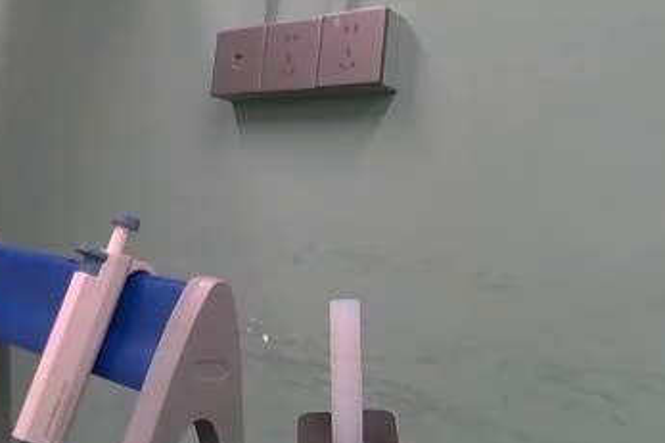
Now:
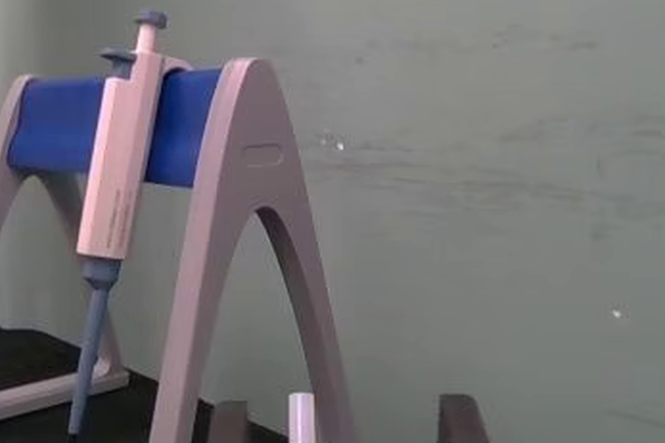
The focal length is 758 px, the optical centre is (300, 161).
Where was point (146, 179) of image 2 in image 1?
[93, 371]
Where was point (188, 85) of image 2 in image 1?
[150, 290]
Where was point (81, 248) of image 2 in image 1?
[18, 433]
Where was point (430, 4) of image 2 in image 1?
[369, 222]
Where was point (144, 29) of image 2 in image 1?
[118, 231]
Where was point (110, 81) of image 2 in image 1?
[78, 275]
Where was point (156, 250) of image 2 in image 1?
hidden
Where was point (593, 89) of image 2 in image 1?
[506, 328]
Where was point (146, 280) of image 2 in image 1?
hidden
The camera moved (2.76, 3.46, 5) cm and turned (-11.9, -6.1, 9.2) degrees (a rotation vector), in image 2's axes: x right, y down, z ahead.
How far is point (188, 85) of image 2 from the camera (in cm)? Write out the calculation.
Same point in image 1: (150, 290)
Lens distortion: small
Without the rotation = (150, 290) rotated by (11.9, 6.1, -9.2) degrees = (243, 146)
Disparity in y = 146 - 85 = 61 px
Pixels from centre = 146 - 161 = -15 px
Depth = (focal length * move down - pixels from centre * move ahead) / disparity = (758 * 3.46 - (-15) * 5) / 61 = (2622.68 - (-75)) / 61 = 2697.68 / 61 = 44.2 cm
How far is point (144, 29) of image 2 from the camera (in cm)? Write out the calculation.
Same point in image 1: (118, 231)
Lens distortion: small
Without the rotation = (118, 231) rotated by (11.9, 6.1, -9.2) degrees = (202, 95)
Disparity in y = 95 - 29 = 66 px
Pixels from centre = 95 - 161 = -66 px
Depth = (focal length * move down - pixels from centre * move ahead) / disparity = (758 * 3.46 - (-66) * 5) / 66 = (2622.68 - (-330)) / 66 = 2952.68 / 66 = 44.7 cm
